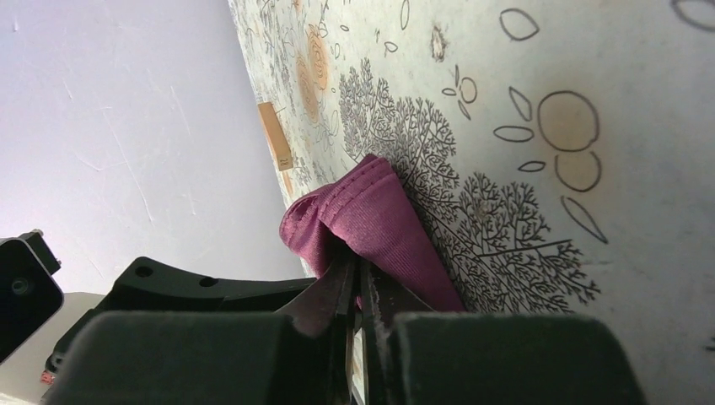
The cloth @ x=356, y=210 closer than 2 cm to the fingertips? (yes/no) no
